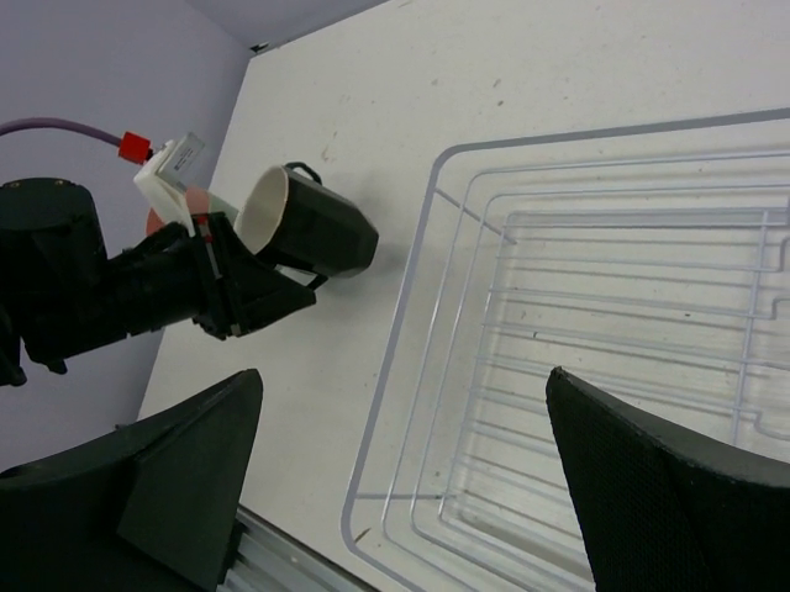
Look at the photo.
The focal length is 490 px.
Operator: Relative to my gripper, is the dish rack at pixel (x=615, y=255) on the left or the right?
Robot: right
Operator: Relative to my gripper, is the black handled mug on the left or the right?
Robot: left
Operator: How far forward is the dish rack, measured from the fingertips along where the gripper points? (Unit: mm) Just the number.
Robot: 197
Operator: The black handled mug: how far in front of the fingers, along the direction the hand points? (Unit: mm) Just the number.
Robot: 222
